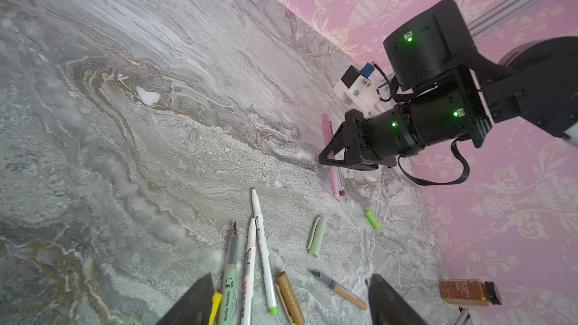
Before grasping the tan pen at (341,291), does the gripper need to go left? Answer yes or no.
Answer: No
camera view, up or down, to get the fingers pointed at the tan cap at (290,299)
Answer: Down
Which of the lime cap at (372,219) and the pale green cap at (316,236) sits nearer to my fingertips?
Answer: The pale green cap
To have my jaws aim straight at the tan pen at (341,291), which way in my camera view: up or down?
Answer: Down
Tell me the distance from the viewpoint to the tan pen at (341,291). In cm, please.
Answer: 30.0 cm
Along the approach direction, how far must the gripper still advance to reach the pale green pen at (228,284), in cm?
Answer: 7.5 cm
How far across, left or right, is the pale green pen at (228,284) from the jaws, in cm?
Answer: Left by 5.8 cm
